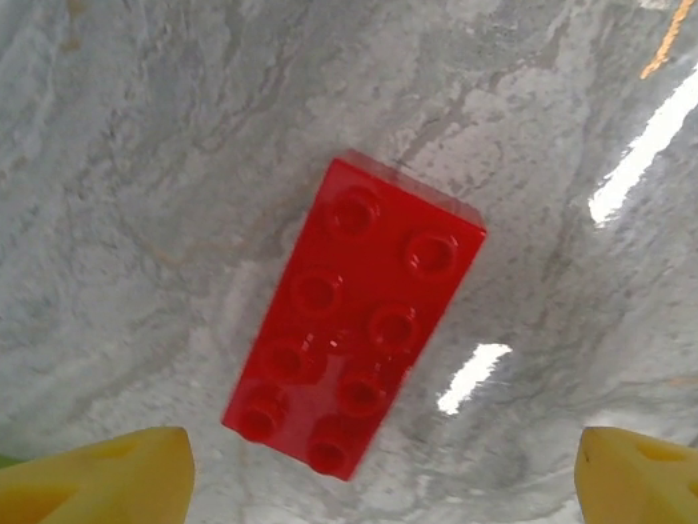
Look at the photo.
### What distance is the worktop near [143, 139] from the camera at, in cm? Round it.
12 cm.

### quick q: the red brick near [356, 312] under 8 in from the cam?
Yes.

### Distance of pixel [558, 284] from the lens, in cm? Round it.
11 cm.

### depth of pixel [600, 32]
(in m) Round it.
0.10 m.

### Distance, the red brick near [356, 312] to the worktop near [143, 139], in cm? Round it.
6 cm.

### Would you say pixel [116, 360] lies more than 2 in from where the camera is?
Yes.

